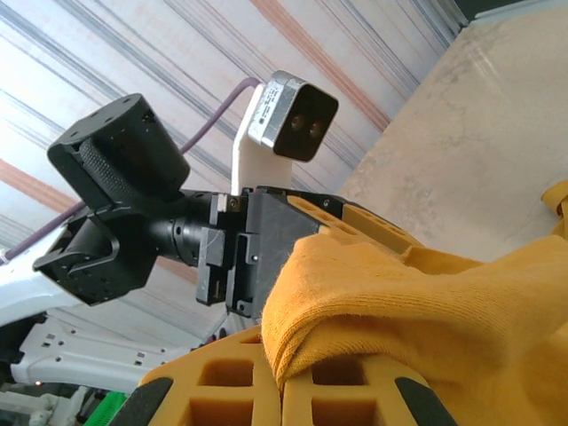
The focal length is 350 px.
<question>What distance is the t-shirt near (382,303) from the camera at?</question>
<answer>6.8 cm</answer>
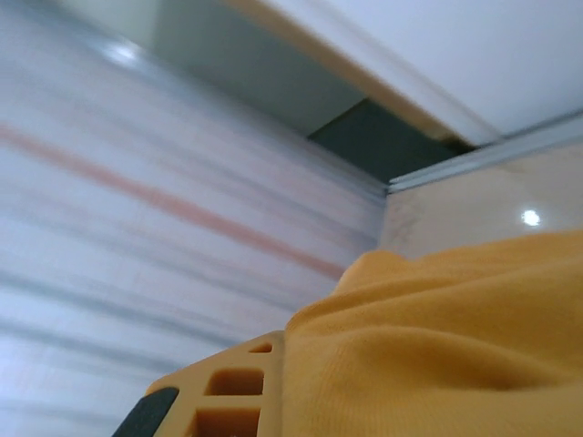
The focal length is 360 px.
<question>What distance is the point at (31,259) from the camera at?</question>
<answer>62.0 cm</answer>
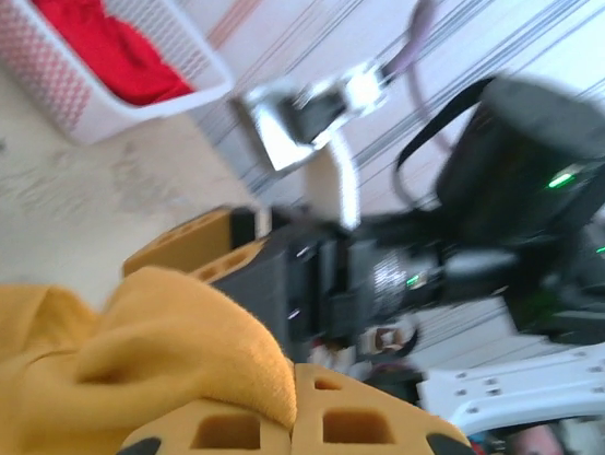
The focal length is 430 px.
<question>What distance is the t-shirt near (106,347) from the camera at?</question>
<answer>8.6 cm</answer>
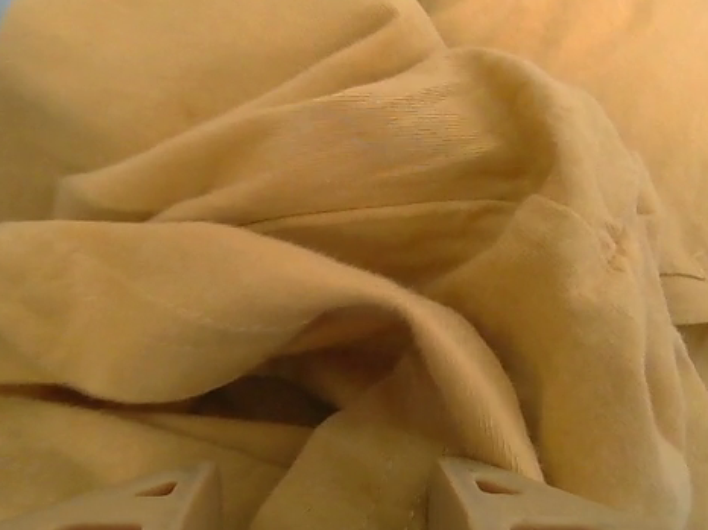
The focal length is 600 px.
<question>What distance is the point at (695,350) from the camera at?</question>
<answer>20.0 cm</answer>
